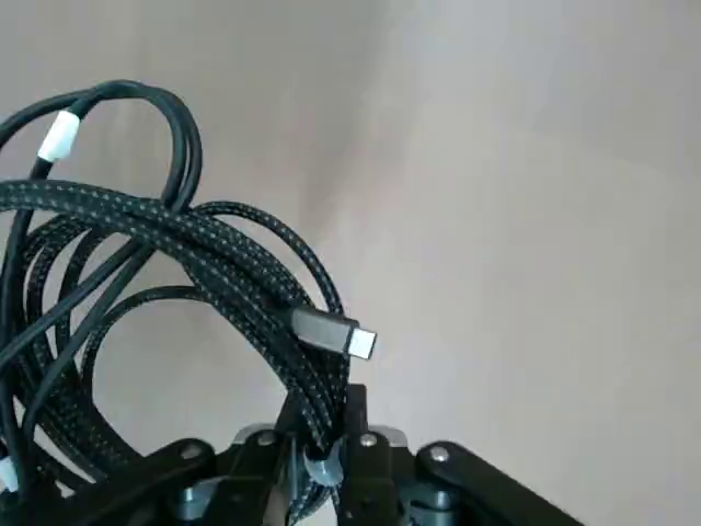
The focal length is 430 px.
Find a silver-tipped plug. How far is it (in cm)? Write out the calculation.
Pixel: (334, 329)
Edge pixels: (290, 321), (373, 345)
Size in the image = √((373 − 290)² + (345 − 321)²) = 86 px
Real size ≈ 2.5 cm
Distance from the camera = focal length × real size / size in the image = 430 × 2.5 / 86 = 12.5 cm
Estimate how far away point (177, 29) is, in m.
0.274
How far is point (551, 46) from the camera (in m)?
0.278
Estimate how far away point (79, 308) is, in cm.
27.0
